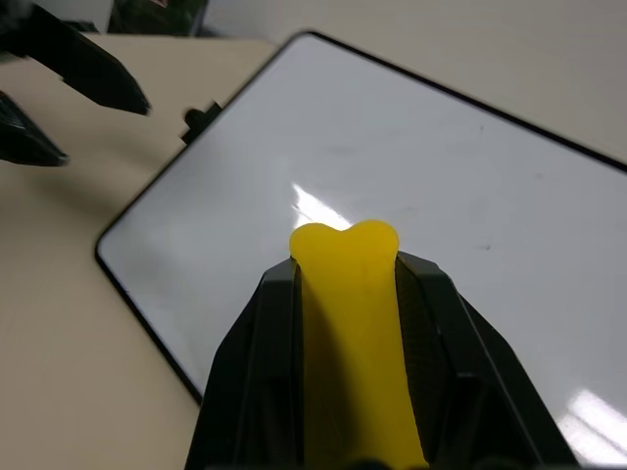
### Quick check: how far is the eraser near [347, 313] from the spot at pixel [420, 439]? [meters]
0.030

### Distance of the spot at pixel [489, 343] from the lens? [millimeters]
66

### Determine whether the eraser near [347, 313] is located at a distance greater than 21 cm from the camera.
nope

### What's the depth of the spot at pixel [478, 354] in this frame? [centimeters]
6.4

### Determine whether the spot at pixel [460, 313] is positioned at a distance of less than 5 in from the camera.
yep

